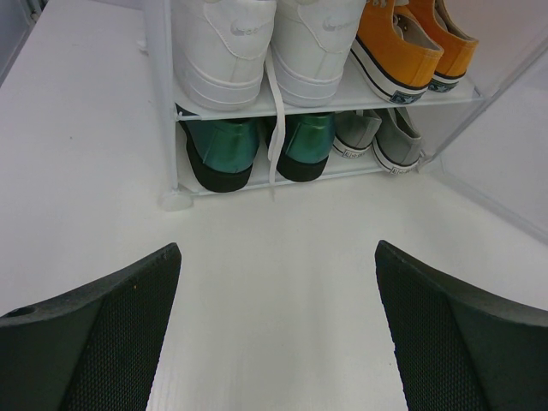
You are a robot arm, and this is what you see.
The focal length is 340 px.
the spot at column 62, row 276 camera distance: 360 mm
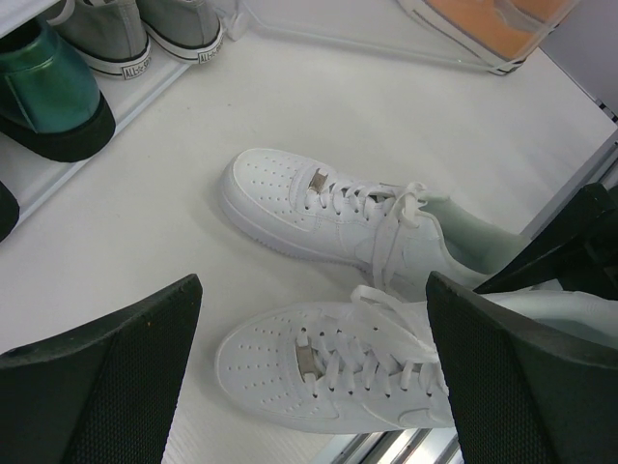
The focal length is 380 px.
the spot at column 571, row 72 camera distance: 661 mm
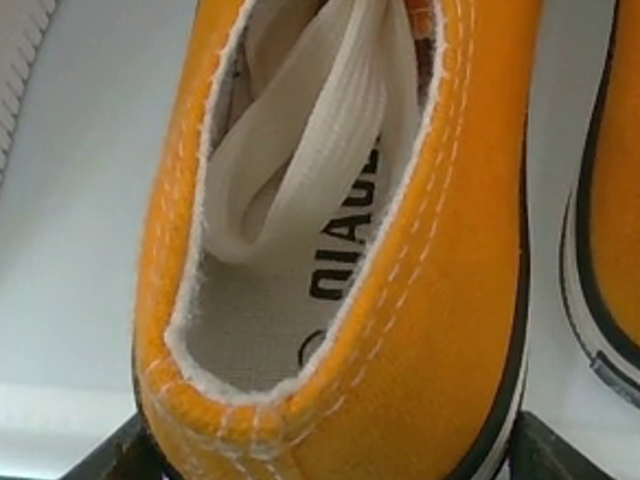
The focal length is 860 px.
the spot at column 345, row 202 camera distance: 132 mm
